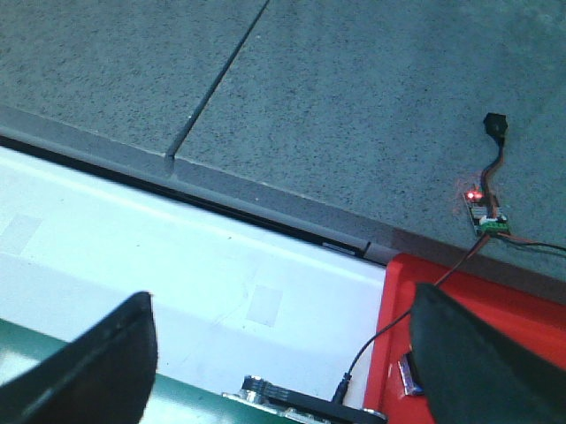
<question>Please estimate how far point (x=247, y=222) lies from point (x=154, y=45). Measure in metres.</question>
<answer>~0.244m</answer>
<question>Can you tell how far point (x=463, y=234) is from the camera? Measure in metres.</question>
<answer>~0.420m</answer>
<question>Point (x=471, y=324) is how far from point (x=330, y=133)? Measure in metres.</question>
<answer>~0.405m</answer>
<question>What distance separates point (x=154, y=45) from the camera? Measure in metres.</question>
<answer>~0.535m</answer>
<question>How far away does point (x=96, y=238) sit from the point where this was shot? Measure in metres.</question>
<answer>~0.483m</answer>
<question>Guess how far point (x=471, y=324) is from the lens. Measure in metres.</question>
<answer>~0.089m</answer>
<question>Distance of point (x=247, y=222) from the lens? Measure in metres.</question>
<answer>~0.520m</answer>
